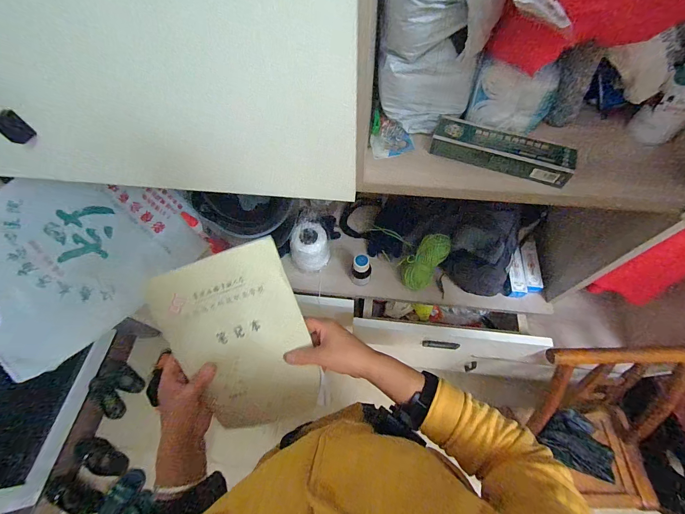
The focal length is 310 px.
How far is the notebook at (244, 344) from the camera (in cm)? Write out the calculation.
Edges: (204, 258), (267, 423)
Real size ≈ 24.6 cm
Size in the image = sqrt((267 - 204)^2 + (423 - 258)^2) = 177 px
Depth = focal length * real size / size in the image = 310 * 24.6 / 177 = 43.1 cm
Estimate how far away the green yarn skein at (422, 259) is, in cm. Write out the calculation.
Edges: (449, 236), (403, 285)
Real size ≈ 13.4 cm
Size in the image = sqrt((449 - 403)^2 + (285 - 236)^2) = 67 px
Depth = focal length * real size / size in the image = 310 * 13.4 / 67 = 62.0 cm
